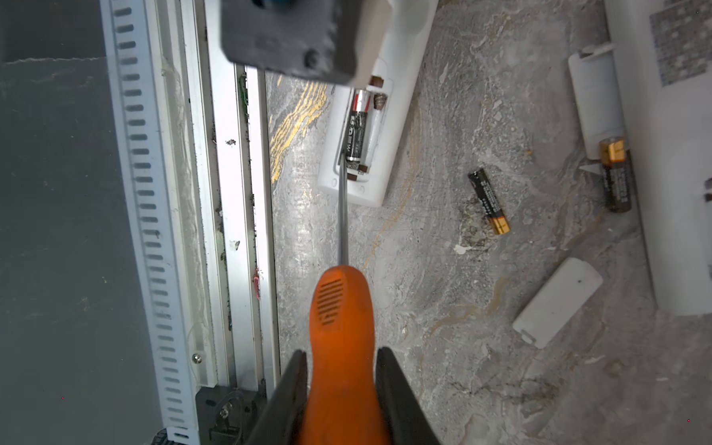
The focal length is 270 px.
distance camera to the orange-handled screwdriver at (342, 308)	4 in.
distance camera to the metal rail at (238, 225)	8 in.
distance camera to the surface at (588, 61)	6 in.
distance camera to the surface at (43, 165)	9 in.
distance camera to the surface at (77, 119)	8 in.
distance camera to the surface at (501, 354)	8 in.
